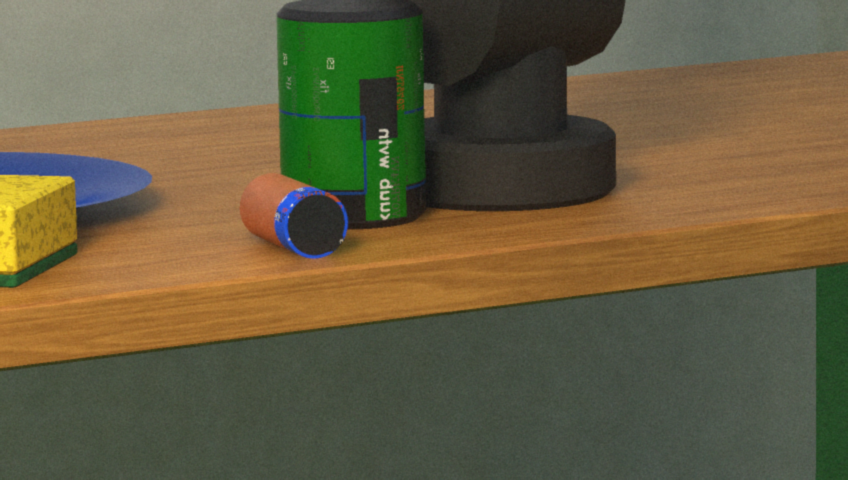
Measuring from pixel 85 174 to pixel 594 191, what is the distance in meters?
0.27

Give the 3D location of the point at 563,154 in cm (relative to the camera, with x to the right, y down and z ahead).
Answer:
(7.2, -4.4, 183.1)

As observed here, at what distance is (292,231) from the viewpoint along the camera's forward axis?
1.70 metres

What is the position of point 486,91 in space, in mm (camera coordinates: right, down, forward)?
(32, -77, 1843)

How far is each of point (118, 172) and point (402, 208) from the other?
18.2 centimetres

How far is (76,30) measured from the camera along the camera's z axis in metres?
2.36

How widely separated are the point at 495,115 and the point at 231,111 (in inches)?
15.24

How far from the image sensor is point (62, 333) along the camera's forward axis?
1.63 m

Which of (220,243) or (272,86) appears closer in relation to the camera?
(220,243)

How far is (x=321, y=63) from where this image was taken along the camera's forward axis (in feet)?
5.81

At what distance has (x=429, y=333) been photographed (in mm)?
2526

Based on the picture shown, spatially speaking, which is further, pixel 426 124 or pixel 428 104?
pixel 428 104

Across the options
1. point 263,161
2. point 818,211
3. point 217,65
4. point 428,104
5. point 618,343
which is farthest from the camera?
point 618,343

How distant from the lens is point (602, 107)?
2.19 metres

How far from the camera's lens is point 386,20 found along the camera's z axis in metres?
1.77

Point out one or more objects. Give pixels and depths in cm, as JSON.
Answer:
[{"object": "battery", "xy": [293, 215], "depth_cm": 170.3}]

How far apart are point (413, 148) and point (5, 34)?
2.019 ft

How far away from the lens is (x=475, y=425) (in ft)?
8.38
